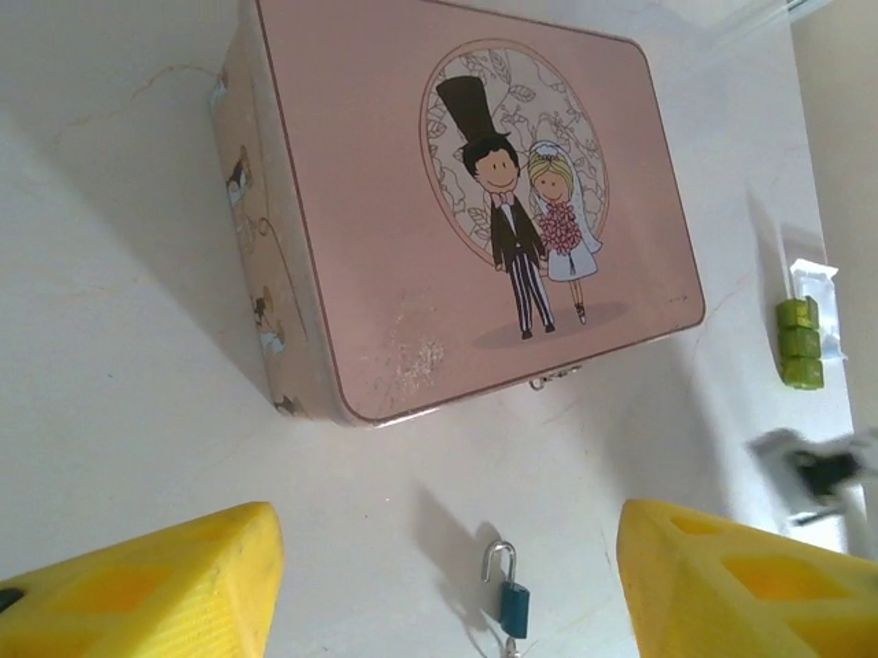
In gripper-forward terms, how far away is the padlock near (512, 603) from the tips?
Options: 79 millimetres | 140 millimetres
140 millimetres
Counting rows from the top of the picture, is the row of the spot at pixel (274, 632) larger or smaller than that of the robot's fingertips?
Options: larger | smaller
larger
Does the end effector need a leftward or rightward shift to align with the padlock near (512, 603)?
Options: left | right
right
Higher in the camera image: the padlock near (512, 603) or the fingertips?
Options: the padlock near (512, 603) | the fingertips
the fingertips
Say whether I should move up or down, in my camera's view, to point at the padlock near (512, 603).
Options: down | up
down
